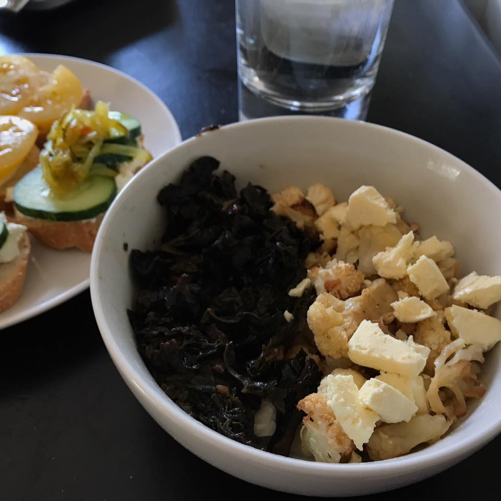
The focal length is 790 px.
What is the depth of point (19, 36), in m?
0.479
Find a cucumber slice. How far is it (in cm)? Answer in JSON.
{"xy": [66, 206], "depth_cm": 35.3}
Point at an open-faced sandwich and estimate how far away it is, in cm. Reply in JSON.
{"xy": [79, 176], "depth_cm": 35.8}
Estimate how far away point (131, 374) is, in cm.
24.4
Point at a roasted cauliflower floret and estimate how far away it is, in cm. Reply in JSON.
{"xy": [348, 317], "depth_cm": 27.3}
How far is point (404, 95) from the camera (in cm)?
41.9
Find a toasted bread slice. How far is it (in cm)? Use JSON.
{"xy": [62, 231], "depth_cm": 35.4}
